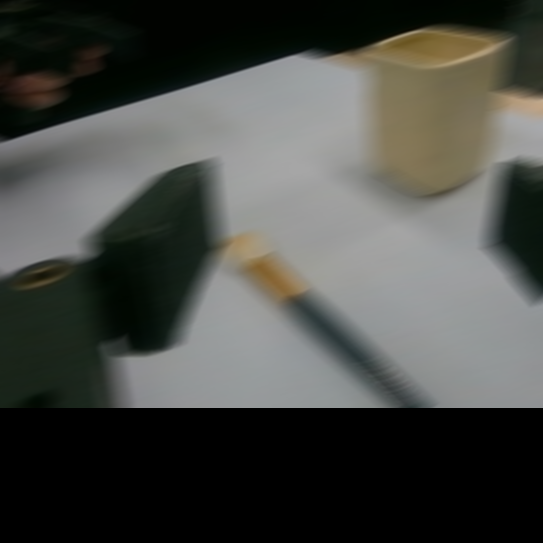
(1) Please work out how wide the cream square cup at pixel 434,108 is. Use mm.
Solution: 97 mm
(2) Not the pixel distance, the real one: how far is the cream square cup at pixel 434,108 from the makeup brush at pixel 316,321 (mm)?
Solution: 162 mm
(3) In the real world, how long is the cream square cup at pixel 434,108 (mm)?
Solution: 140 mm
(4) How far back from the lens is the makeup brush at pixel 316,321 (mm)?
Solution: 219 mm
